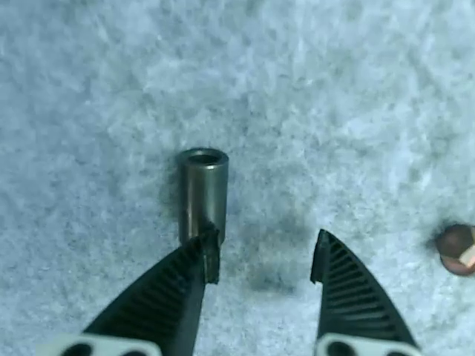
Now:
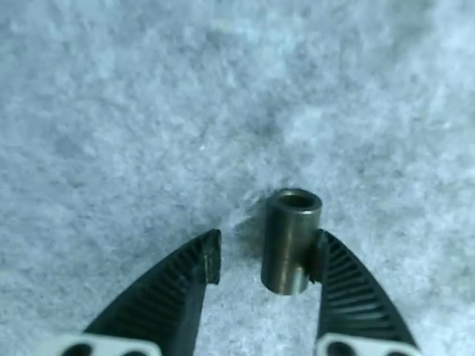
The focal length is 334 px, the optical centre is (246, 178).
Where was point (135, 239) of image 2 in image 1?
[39, 191]
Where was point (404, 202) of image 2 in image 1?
[284, 157]
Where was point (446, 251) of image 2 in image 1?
[330, 207]
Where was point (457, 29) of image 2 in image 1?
out of view
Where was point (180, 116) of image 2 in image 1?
[61, 70]
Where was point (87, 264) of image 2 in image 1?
[0, 214]
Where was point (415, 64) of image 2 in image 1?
[275, 20]
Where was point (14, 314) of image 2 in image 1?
out of view
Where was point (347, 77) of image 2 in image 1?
[211, 31]
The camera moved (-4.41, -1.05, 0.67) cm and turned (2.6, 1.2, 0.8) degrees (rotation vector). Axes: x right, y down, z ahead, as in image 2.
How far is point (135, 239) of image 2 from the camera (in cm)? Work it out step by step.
Match in image 1: (39, 191)
Lens distortion: small
Without the rotation = (39, 191) rotated by (-2.6, -1.2, -0.8) degrees = (29, 209)
Shift in x = 29 − 135 = -106 px
Pixels from centre = 29 − 246 = -217 px
Depth = (focal length × move right − pixels from centre × move ahead) ÷ shift = (334 × (-4.41) − (-217) × 0.67) ÷ (-106) = (-1472.94 − (-145.39)) ÷ (-106) = -1327.55 ÷ (-106) = 12.5 cm
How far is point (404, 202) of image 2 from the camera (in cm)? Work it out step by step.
Match in image 1: (284, 157)
Lens distortion: small
Without the rotation = (284, 157) rotated by (-2.6, -1.2, -0.8) degrees = (277, 172)
Shift in x = 277 − 404 = -127 px
Pixels from centre = 277 − 246 = 31 px
Depth = (focal length × move right − pixels from centre × move ahead) ÷ shift = (334 × (-4.41) − 31 × 0.67) ÷ (-127) = (-1472.94 − 20.77) ÷ (-127) = -1493.71 ÷ (-127) = 11.8 cm
